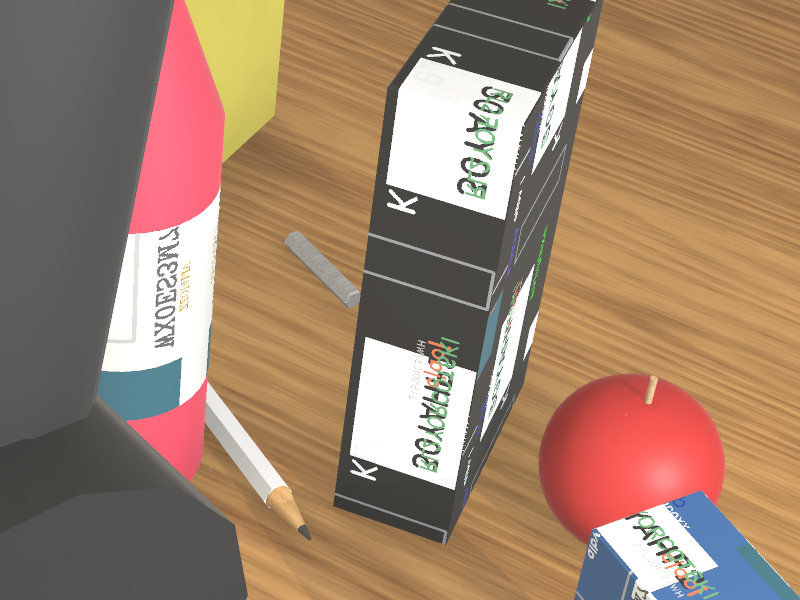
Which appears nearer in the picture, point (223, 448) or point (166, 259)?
point (166, 259)

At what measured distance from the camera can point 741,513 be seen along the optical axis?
657 millimetres

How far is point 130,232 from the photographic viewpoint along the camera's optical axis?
0.552 meters

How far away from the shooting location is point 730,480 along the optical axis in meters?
0.669

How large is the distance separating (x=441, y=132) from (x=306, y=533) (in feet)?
0.510

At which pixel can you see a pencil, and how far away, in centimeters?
(252,461), 63.4 centimeters

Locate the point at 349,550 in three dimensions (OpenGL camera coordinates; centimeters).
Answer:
(-1.7, -8.3, -62.2)

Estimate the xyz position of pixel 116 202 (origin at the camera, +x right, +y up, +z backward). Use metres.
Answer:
(-0.050, 0.017, -0.330)

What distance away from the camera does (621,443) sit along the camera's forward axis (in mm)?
600

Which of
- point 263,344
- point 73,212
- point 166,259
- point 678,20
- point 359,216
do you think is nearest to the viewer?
point 73,212

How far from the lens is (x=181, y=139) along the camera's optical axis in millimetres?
542

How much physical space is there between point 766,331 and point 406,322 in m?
0.214

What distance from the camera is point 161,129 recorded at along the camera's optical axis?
1.763 ft

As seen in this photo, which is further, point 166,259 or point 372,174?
point 372,174

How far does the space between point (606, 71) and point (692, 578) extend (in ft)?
1.364

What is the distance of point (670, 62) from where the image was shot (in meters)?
0.889

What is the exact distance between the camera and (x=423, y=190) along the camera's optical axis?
54.7 centimetres

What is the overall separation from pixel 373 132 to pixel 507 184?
0.936 feet
